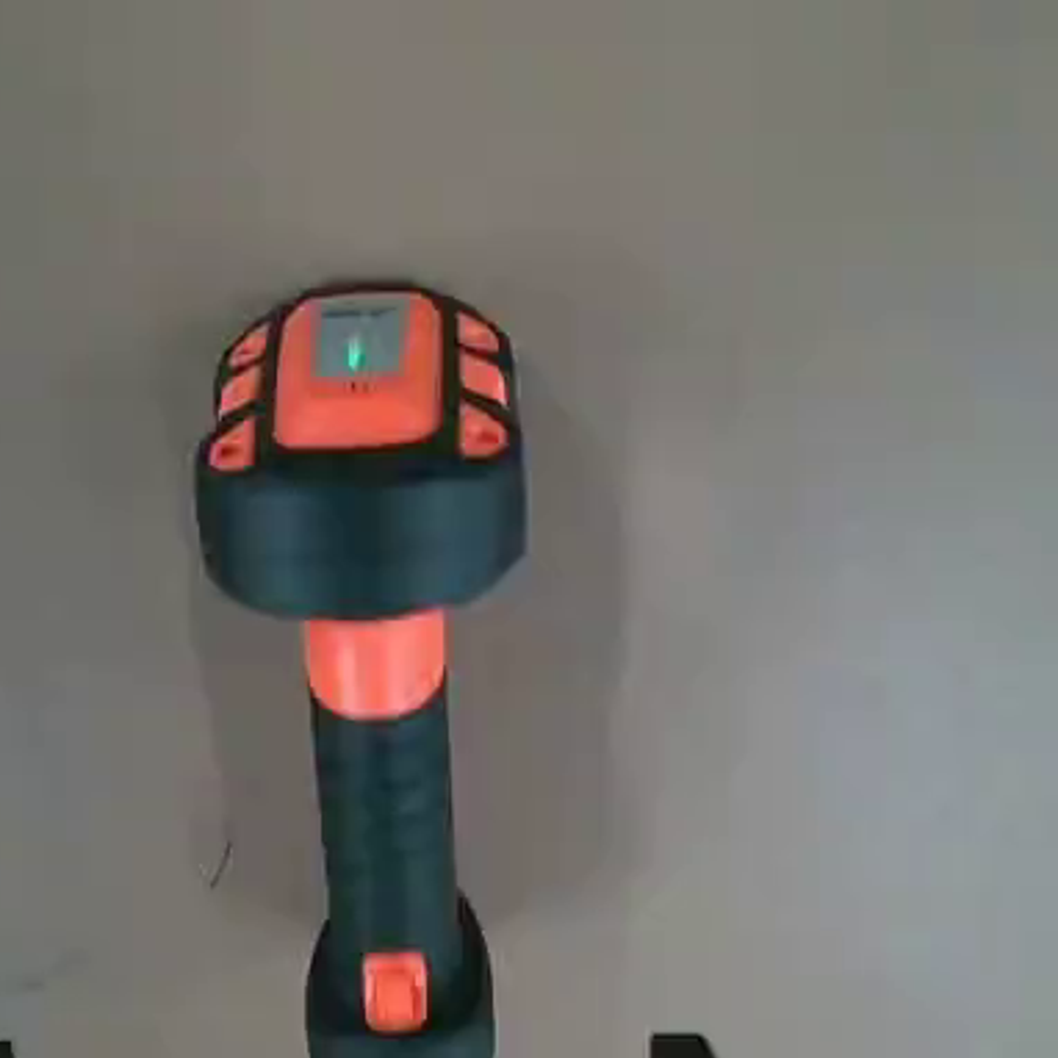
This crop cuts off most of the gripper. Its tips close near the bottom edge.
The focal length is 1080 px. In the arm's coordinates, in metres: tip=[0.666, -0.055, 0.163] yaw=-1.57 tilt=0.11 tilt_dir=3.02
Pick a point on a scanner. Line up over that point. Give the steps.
Scanner: pixel (364, 655)
Where the gripper would land: (370, 825)
Gap right in the image ≈ 0.000 m
Gap up in the image ≈ 0.041 m
Image right, in the arm's axes = (cos(yaw), sin(yaw)) = (cos(-1.57), sin(-1.57)) = (0.001, -1.000)
Image up, in the arm's axes = (-sin(yaw), cos(yaw)) = (1.000, 0.001)
Move = gap right * image right + gap up * image up = 0.000 * (0.001, -1.000) + 0.041 * (1.000, 0.001) = (0.041, 0.000) m
Goal = tip + move = (0.666, -0.055) + (0.041, 0.000) = (0.707, -0.055) m
Length of the move = sqrt(0.041^2 + 0.000^2) = 0.041 m
Lined up before the move (within 0.02 m)? 0.041 >= 0.02, so no
